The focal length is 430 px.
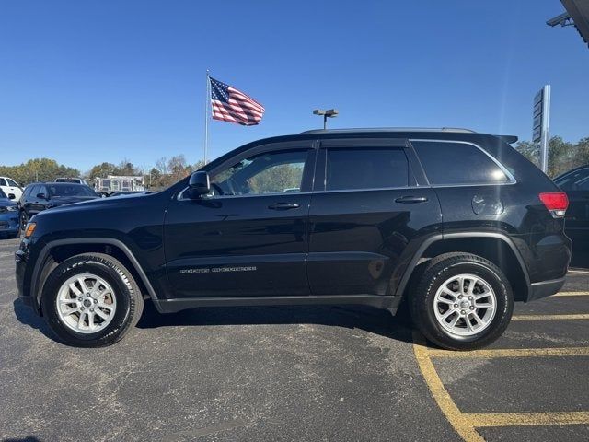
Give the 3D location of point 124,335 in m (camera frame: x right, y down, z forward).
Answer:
(-1.58, 1.07, 3.97)

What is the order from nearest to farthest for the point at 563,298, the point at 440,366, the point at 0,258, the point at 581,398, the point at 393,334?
the point at 581,398 < the point at 440,366 < the point at 393,334 < the point at 563,298 < the point at 0,258

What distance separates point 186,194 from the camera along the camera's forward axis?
386 cm

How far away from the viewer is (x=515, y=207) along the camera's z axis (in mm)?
3680

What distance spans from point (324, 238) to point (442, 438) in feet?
5.77

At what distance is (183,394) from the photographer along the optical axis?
3.06m

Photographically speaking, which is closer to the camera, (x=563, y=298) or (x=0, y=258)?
(x=563, y=298)

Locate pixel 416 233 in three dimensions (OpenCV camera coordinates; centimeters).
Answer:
(105, 11, 367)

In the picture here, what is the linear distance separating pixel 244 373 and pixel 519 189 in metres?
2.82

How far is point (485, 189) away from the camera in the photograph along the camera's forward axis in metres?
3.73

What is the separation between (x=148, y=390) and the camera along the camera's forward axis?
3135 mm

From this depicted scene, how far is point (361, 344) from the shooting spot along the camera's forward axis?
3910 millimetres

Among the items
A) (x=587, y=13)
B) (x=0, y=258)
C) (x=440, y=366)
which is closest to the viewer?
(x=440, y=366)

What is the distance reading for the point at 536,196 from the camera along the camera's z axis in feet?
12.2

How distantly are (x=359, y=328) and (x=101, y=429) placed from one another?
254cm

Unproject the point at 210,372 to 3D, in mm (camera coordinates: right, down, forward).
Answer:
(-671, 1207, 3404)

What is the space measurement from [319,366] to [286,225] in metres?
1.21

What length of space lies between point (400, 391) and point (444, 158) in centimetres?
206

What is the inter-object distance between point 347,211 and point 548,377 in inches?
78.0

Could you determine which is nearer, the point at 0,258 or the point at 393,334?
the point at 393,334

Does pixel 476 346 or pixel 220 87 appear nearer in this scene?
pixel 476 346

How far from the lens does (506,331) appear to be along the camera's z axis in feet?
13.7

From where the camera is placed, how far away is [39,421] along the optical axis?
274 centimetres
